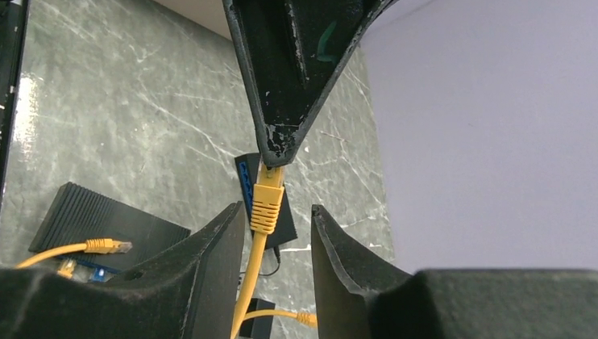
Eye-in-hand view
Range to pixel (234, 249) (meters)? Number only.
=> 0.112
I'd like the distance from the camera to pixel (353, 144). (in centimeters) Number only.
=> 77.7
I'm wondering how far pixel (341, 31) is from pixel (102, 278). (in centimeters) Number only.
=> 33.0
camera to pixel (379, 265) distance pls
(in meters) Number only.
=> 0.083
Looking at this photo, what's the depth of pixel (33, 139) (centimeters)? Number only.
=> 33.4
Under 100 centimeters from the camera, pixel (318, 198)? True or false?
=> true
